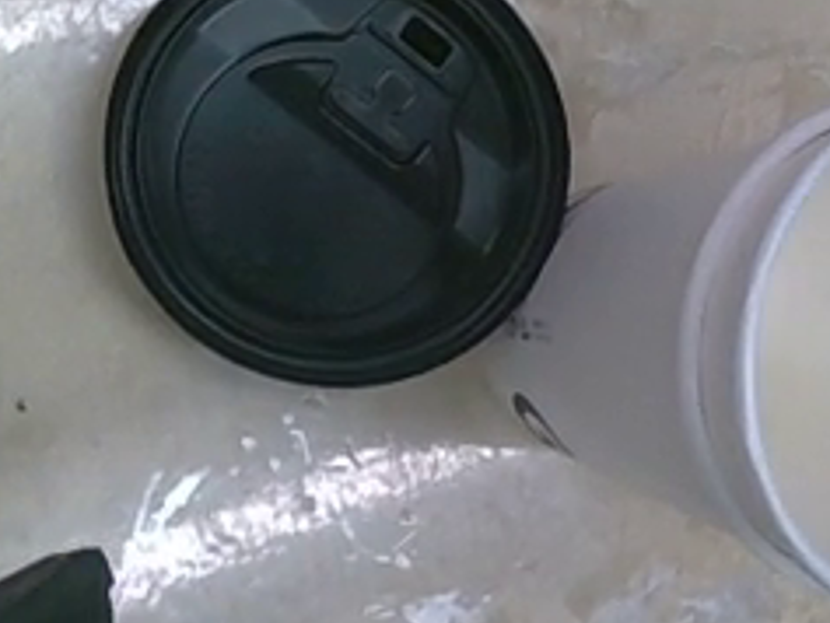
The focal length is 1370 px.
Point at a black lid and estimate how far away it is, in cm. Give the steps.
Location: (334, 120)
Endpoints: (106, 155), (569, 155)
Apparent size = 569 - 106 = 463 px
True size: about 9.4 cm
Distance from the camera = focal length * true size / apparent size = 1370 * 9.4 / 463 = 27.8 cm
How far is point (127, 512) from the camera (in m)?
0.286
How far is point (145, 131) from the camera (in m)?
0.271
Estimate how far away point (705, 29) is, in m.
0.347
